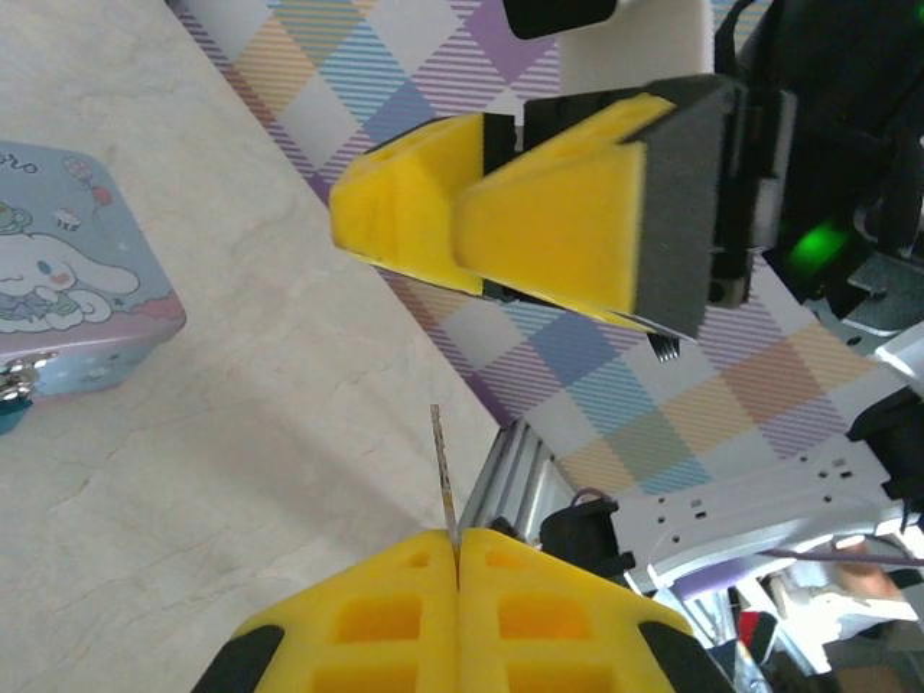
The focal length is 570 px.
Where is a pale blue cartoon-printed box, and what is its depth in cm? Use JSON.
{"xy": [88, 296], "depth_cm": 29.6}
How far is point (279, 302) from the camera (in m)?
0.537
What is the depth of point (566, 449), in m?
0.819
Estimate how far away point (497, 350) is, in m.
0.792
